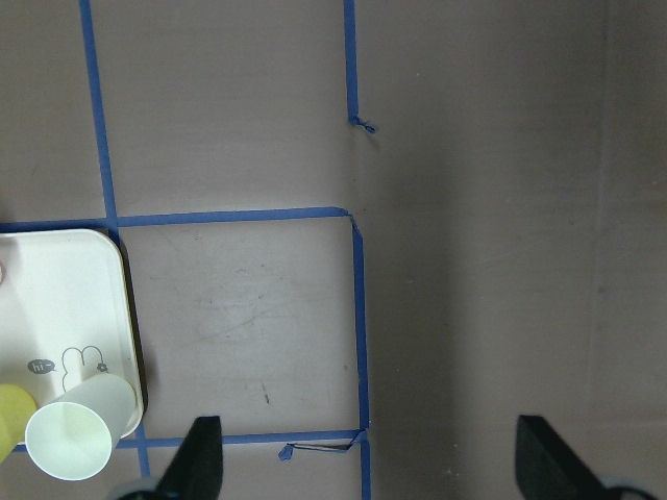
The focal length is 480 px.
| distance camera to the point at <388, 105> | 18 inches |
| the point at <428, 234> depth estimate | 19 inches |
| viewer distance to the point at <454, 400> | 20 inches |
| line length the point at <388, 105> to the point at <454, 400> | 12 inches |
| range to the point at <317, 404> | 20 inches |
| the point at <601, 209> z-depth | 19 inches |
